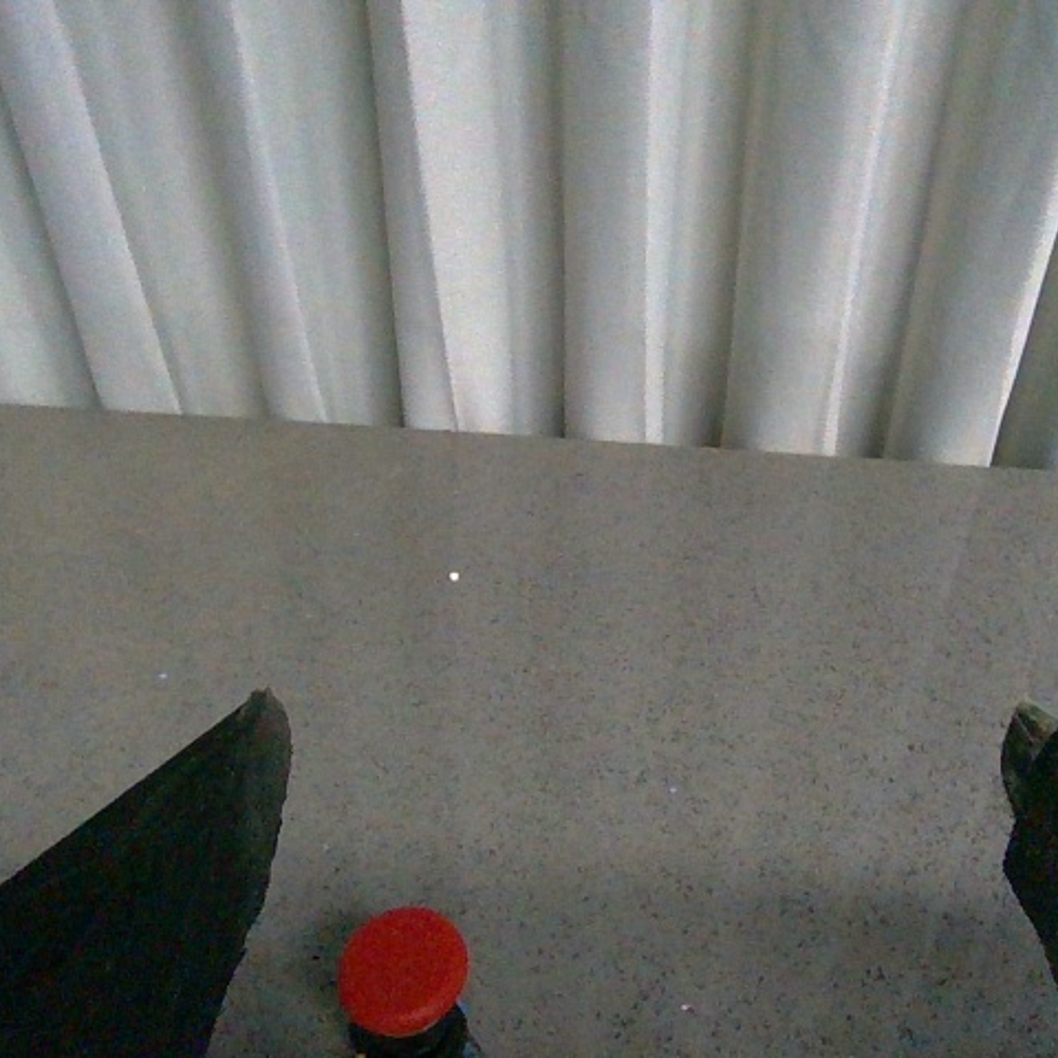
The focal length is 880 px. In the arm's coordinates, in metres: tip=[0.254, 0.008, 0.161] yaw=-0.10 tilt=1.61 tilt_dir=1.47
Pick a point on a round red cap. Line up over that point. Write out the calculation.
Round red cap: pixel (406, 970)
Going straight down, the gripper lands: below the picture
Offset right in the picture ≈ -0.050 m
Offset up in the picture ≈ 0.084 m
Picture right, in the arm's axes = (cos(yaw), sin(yaw)) = (cos(-0.10), sin(-0.10)) = (0.995, -0.100)
Picture up, in the arm's axes = (-sin(yaw), cos(yaw)) = (0.100, 0.995)
Move = offset right × picture right + offset up × picture up = -0.050 × (0.995, -0.100) + 0.084 × (0.100, 0.995) = (-0.041, 0.089) m
New position = tip + move = (0.254, 0.008) + (-0.041, 0.089) = (0.213, 0.097) m
Distance to move = √((-0.041)² + 0.089²) = 0.098 m
Lined up before the move (within 0.02 m)? 0.098 ≥ 0.02, so no
